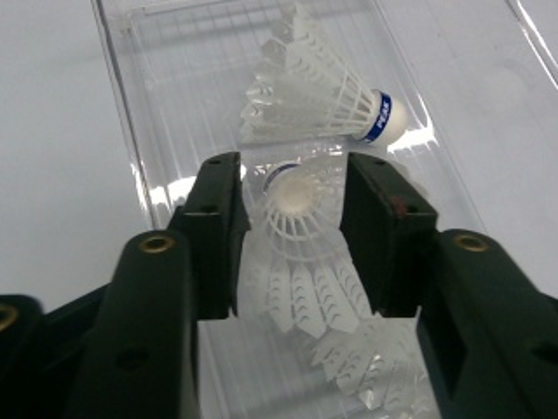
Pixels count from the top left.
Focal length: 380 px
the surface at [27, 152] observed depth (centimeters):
18.7
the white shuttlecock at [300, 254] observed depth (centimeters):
17.2
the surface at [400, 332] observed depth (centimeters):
17.5
